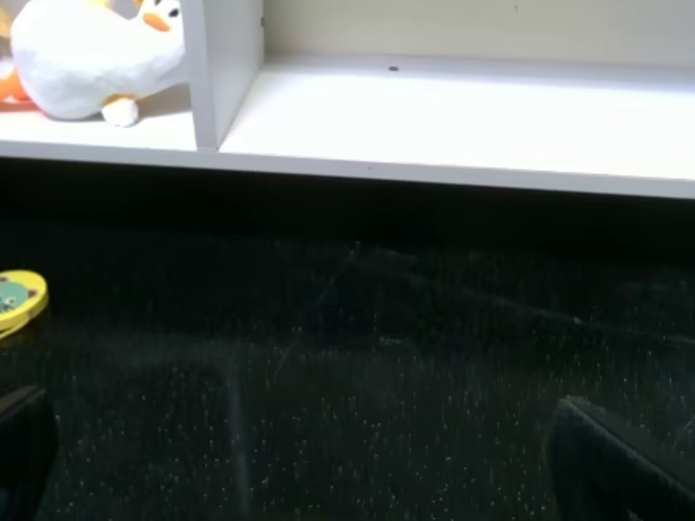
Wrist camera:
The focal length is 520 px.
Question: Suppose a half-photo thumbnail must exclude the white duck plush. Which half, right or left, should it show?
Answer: right

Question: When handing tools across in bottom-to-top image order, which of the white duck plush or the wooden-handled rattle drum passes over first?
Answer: the wooden-handled rattle drum

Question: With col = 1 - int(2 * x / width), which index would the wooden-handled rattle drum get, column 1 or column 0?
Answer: column 1

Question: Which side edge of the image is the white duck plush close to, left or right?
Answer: left

